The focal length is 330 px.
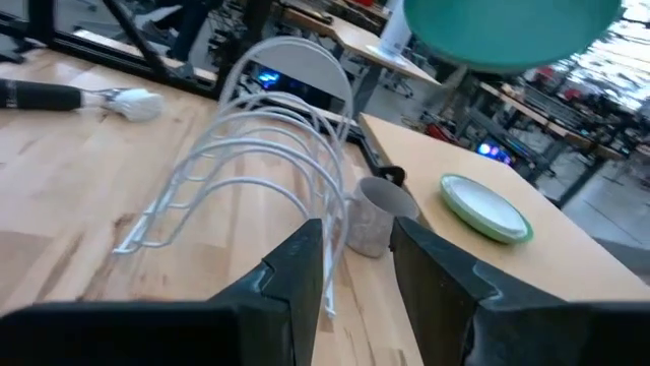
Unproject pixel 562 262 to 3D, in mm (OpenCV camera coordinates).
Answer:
(583, 194, 798)

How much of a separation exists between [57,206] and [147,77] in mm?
473

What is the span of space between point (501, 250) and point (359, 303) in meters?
0.453

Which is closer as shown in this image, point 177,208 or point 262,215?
point 177,208

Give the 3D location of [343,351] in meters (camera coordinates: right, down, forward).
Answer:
(0.022, 0.187, 0.366)

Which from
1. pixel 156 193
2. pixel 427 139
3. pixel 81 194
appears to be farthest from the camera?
pixel 427 139

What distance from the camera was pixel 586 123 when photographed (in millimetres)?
2789

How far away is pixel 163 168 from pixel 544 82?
3.992 metres

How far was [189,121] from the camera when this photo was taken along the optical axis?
2.156ft

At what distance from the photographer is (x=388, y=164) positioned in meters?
0.921

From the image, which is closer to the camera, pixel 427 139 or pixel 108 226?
pixel 108 226

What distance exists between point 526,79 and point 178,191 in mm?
3958

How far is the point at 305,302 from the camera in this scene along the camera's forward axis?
0.073 metres

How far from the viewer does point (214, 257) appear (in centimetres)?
40.2

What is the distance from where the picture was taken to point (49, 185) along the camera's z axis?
39.2 centimetres

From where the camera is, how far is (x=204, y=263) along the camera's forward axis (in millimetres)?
389

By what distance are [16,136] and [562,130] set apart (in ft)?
11.167

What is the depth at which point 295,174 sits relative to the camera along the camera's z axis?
0.643 meters

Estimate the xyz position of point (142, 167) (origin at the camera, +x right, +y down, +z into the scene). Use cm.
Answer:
(-26.9, -2.4, 48.5)

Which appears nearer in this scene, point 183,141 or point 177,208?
point 177,208

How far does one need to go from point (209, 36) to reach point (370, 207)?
9.060ft

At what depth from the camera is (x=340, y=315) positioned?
40.4 centimetres

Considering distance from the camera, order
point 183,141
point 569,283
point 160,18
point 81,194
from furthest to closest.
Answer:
point 160,18, point 569,283, point 183,141, point 81,194
